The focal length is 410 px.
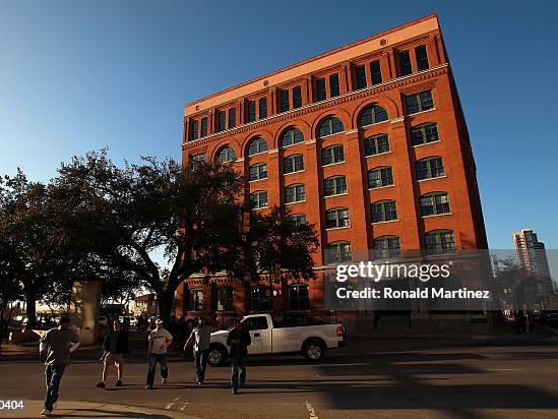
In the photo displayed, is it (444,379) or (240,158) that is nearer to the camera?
(444,379)

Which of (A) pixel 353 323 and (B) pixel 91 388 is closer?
(B) pixel 91 388

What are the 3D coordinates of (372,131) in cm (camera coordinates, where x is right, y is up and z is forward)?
(854, 712, 3764)

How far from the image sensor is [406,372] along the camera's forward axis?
11.9 meters

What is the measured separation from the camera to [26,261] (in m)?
25.7

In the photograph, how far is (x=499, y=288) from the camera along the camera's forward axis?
4917cm

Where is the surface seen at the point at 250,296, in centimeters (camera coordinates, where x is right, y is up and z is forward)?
(-270, -822, 3863)

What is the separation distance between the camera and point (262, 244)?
2494 cm

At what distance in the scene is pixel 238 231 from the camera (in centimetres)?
2254

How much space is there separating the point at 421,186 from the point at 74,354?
2765cm

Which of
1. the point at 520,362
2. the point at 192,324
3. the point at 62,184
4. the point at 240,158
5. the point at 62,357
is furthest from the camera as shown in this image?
the point at 240,158

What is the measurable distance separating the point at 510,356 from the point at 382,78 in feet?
93.0

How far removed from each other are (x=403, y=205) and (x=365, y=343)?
14447 millimetres

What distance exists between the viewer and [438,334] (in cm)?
2912

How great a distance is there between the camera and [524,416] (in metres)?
6.88

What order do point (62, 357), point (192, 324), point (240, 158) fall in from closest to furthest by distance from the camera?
1. point (62, 357)
2. point (192, 324)
3. point (240, 158)

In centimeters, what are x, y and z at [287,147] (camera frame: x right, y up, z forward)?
(82, 626, 4166)

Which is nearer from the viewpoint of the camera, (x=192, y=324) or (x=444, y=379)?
(x=444, y=379)

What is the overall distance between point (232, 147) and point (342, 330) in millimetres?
32622

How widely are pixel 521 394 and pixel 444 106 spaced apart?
29.9 m

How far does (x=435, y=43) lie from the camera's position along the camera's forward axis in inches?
1423

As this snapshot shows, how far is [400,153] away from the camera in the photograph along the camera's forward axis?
35.3 metres

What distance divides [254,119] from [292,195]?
1028 centimetres
